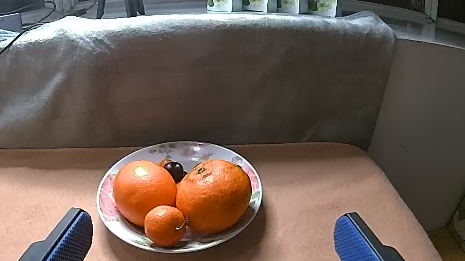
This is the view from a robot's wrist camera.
### What's the grasp width for the small mandarin located at <165, 225>?
A) 3.7 cm
B) 5.7 cm
A) 3.7 cm

### farther from camera: the small mandarin located at <165, 225> or the grey blanket located at <152, 77>?
A) the small mandarin
B) the grey blanket
B) the grey blanket

### If you measured straight from the small mandarin located at <165, 225> to the grey blanket located at <152, 77> with a ruler, what would you get?
A) 19.4 cm
B) 10.2 cm
A) 19.4 cm

